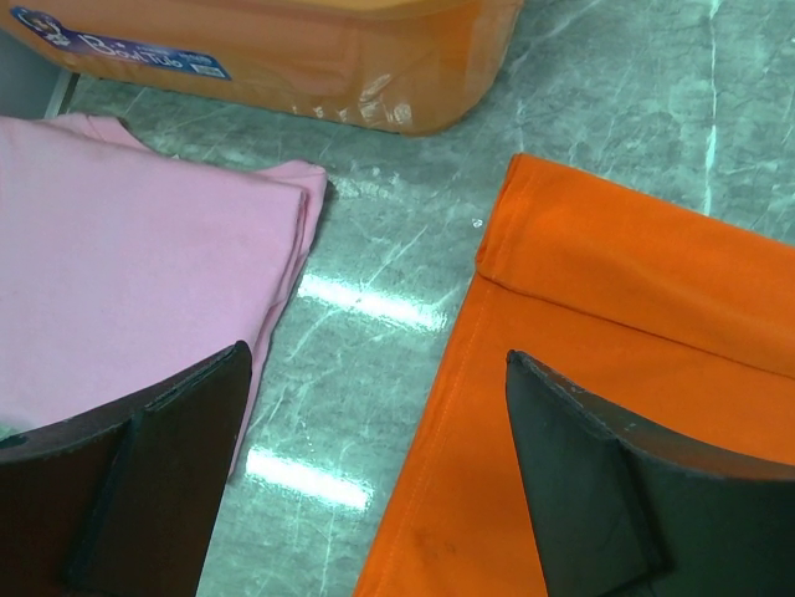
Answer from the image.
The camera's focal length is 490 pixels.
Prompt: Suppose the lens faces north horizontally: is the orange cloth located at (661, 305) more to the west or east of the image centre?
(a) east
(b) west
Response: (a) east

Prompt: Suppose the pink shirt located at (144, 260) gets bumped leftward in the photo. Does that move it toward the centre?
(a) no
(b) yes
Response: (a) no

